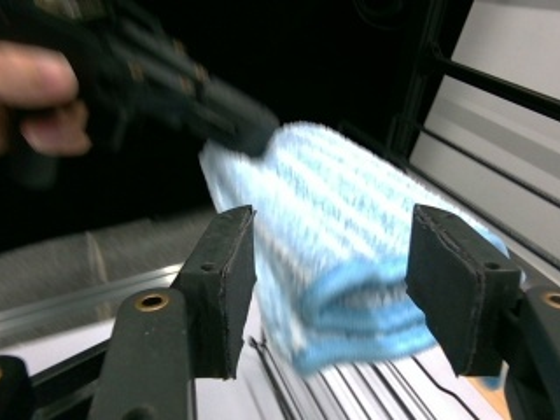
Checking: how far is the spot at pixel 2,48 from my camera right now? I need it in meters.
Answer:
Around 0.152 meters.
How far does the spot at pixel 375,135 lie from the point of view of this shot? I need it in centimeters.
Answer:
Around 165.3 centimeters.
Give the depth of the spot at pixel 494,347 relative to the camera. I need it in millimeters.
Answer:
Around 74 millimeters.
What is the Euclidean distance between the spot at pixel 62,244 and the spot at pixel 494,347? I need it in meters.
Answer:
Around 1.569 meters.
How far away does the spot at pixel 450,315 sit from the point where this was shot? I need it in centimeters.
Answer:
Around 8.0 centimeters.
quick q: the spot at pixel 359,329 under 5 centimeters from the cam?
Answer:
No.
